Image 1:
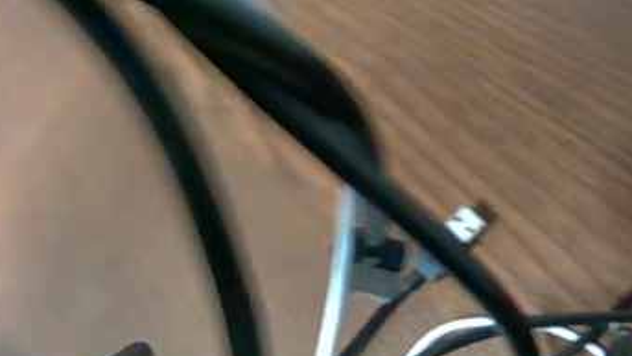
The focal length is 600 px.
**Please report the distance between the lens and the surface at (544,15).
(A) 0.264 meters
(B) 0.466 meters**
(A)

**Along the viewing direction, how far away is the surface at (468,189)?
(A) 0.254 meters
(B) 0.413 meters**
(A)

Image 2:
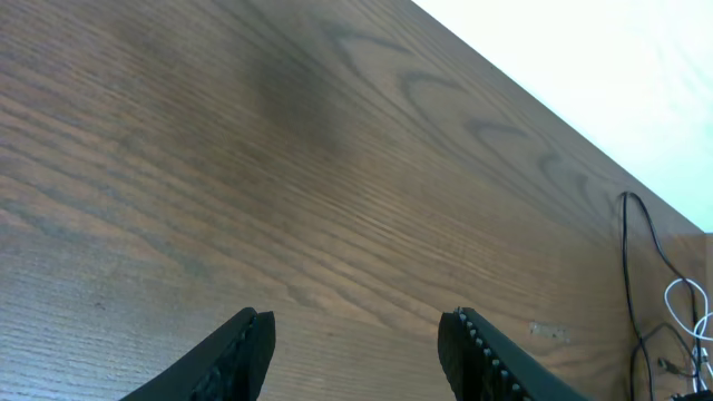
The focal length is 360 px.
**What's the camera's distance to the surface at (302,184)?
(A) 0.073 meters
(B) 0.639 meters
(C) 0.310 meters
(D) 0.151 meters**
(C)

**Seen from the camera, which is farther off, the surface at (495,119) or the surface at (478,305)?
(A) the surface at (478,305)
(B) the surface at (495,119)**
(B)

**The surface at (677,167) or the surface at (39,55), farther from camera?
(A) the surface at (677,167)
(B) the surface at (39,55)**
(A)

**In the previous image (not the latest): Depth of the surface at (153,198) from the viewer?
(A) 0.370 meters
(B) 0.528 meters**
(A)

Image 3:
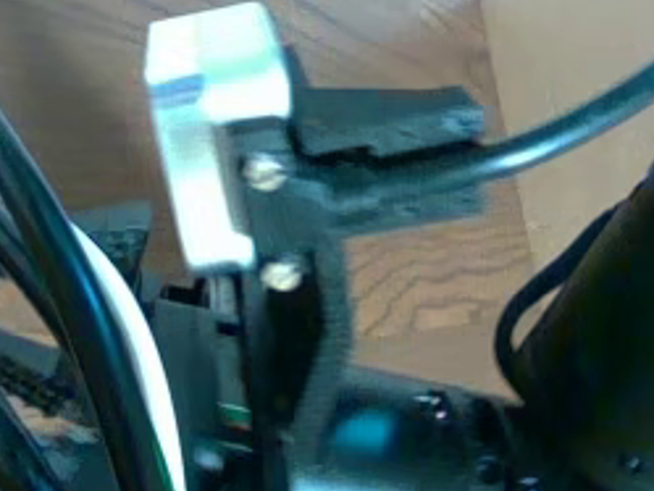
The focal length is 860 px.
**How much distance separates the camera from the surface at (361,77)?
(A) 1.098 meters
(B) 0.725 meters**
(B)

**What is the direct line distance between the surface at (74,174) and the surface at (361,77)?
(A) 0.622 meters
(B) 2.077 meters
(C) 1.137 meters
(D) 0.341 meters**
(D)

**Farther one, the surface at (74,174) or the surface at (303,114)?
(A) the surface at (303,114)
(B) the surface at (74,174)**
(B)

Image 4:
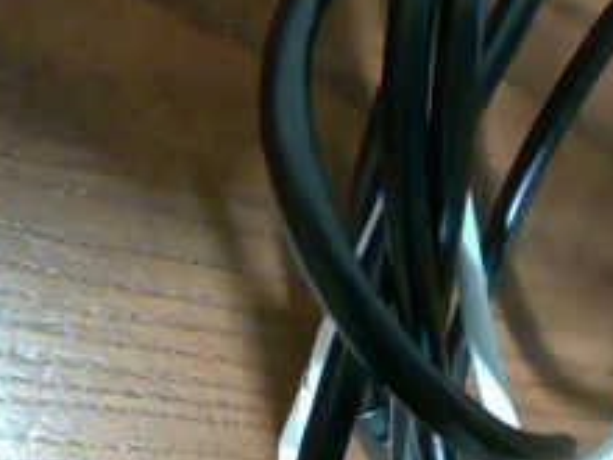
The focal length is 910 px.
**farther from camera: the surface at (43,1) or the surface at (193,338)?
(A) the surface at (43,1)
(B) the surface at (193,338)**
(B)

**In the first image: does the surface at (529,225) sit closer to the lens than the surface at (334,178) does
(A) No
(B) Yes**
(B)

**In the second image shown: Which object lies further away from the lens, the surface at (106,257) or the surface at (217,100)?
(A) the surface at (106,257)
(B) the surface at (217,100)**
(B)

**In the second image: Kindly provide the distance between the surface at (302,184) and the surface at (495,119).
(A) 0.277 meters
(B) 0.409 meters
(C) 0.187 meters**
(A)

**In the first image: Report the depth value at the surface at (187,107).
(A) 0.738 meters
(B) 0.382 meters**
(B)

